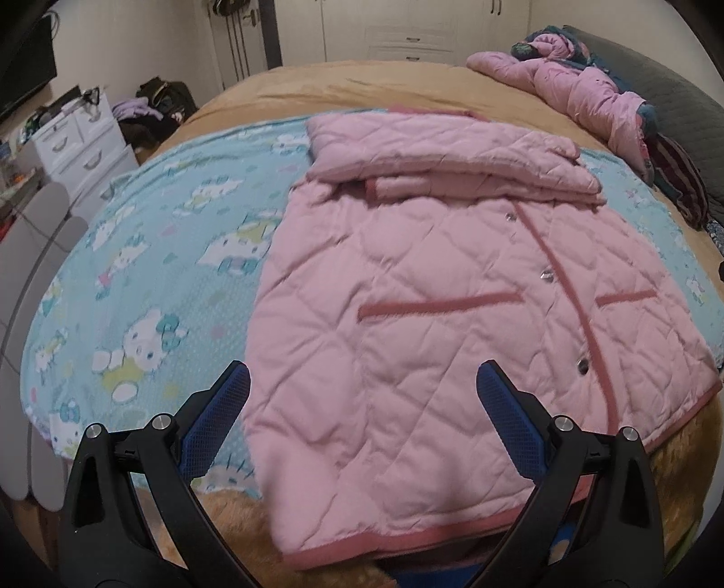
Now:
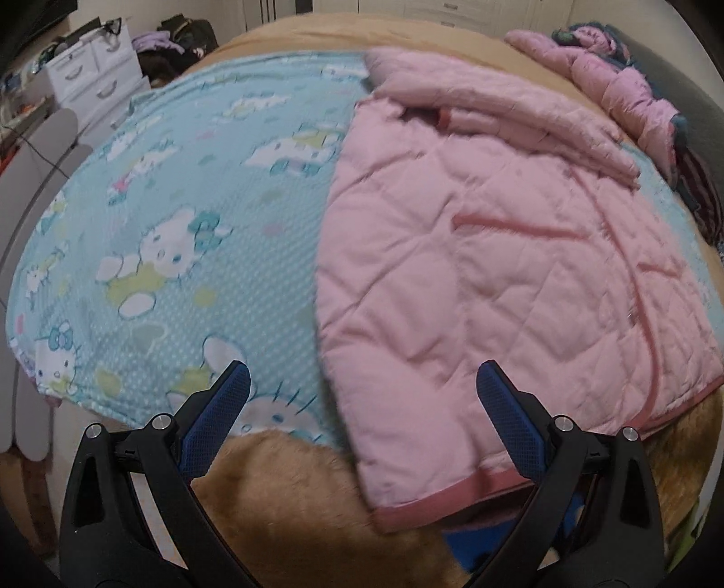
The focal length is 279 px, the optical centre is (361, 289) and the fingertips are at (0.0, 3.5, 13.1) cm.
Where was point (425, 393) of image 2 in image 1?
[328, 470]
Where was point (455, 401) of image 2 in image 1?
[360, 475]
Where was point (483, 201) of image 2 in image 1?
[395, 283]
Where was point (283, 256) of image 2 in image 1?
[224, 354]
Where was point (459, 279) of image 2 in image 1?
[363, 369]
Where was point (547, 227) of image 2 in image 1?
[465, 297]
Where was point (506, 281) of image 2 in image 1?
[406, 367]
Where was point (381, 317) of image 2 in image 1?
[287, 411]
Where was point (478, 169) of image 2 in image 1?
[394, 247]
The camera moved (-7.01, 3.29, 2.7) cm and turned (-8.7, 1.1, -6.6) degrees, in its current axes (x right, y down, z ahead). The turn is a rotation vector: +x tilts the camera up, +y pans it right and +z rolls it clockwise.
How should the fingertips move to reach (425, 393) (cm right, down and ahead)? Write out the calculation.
Match in image 1: (328, 470)
Lens distortion: too large to triangulate
Depth by eye ≈ 12.9 cm
Right of the camera ≈ 3.2 cm
Down from the camera ≈ 5.2 cm
From the fingertips = (right, down, depth) - fingertips = (3.2, 5.2, 12.9) - (0.0, 3.5, 13.1) = (3.2, 1.7, -0.2) cm
Would closing now pinch that exact spot? maybe
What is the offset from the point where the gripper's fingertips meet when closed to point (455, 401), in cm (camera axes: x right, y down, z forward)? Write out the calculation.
Match in image 1: (360, 475)
Lens distortion: too large to triangulate
Depth by eye ≈ 14.4 cm
Right of the camera ≈ 5.4 cm
Down from the camera ≈ 6.5 cm
From the fingertips = (right, down, depth) - fingertips = (5.4, 6.5, 14.4) - (0.0, 3.5, 13.1) = (5.4, 3.0, 1.3) cm
Would closing now pinch that exact spot? no
